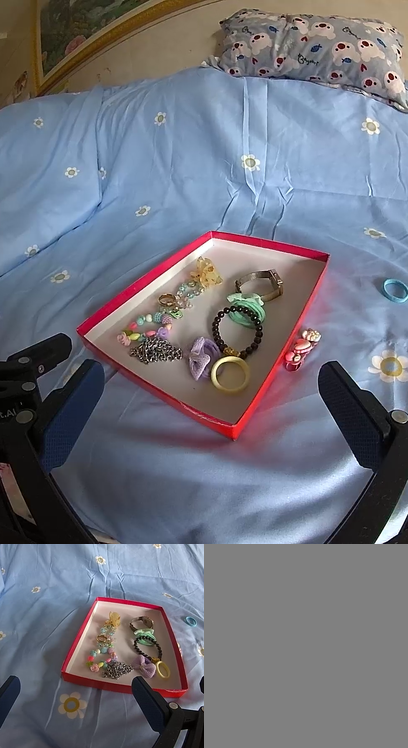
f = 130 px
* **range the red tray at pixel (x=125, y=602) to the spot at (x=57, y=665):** 0.280 meters
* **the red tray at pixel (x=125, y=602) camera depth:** 0.397 meters
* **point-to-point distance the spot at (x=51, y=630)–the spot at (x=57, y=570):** 0.369 meters
